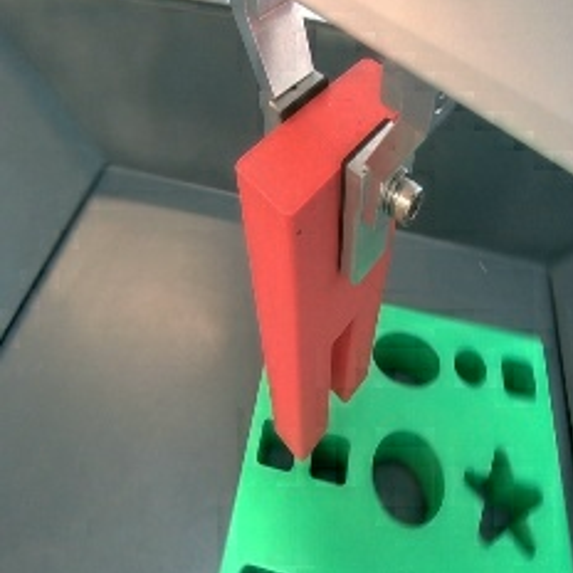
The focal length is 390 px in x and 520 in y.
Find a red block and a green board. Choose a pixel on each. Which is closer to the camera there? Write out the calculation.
Red block: at (317, 327), depth ≈ 15.2 cm
Green board: at (430, 497), depth ≈ 30.3 cm
Depths: 15.2 < 30.3
Closer to the camera: red block
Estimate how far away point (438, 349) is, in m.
0.323
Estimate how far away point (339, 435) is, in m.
0.290
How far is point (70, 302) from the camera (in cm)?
39.1
